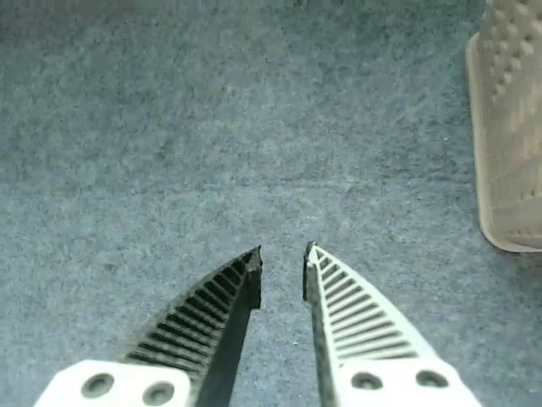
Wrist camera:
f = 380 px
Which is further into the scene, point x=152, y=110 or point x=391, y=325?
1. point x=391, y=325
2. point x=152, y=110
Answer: 2
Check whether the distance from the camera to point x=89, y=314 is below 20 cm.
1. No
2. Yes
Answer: 1
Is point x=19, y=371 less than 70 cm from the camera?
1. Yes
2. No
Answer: 1
